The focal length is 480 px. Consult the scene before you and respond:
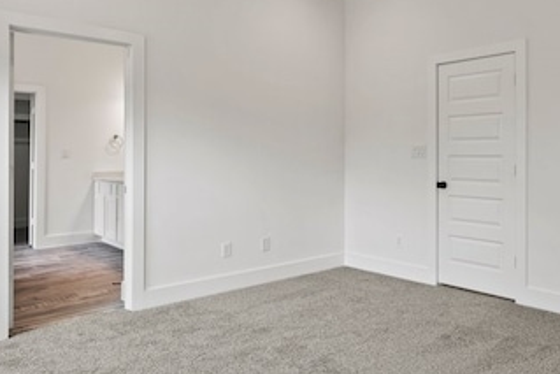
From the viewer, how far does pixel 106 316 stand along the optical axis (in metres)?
3.94

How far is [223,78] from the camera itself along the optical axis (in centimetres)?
449

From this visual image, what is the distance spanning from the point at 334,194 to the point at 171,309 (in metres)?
2.12

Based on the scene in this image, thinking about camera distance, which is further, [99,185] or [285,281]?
[99,185]

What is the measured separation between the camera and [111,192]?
6.69 meters

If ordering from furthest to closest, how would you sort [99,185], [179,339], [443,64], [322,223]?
[99,185], [322,223], [443,64], [179,339]

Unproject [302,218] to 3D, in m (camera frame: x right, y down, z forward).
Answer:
(0.28, 0.32, 5.06)

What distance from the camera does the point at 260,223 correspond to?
476 centimetres

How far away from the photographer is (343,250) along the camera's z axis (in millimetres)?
5394

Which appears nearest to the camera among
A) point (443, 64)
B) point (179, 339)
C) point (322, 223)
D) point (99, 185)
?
point (179, 339)

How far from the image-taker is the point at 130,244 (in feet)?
13.3

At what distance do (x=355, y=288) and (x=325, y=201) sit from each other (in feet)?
3.77

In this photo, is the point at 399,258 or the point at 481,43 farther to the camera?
the point at 399,258

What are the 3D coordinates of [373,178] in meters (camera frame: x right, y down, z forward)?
(1.03, -0.10, 5.08)

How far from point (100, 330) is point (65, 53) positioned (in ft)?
15.7

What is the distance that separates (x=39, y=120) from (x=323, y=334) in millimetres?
5359

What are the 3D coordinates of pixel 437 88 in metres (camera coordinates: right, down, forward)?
(1.53, -0.94, 4.38)

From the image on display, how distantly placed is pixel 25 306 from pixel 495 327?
12.1 feet

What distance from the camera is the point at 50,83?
7.01 meters

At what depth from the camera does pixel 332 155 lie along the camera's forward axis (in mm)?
5279

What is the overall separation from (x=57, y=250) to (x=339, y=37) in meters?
4.67

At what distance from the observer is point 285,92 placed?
490 centimetres

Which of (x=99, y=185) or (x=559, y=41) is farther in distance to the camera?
(x=99, y=185)
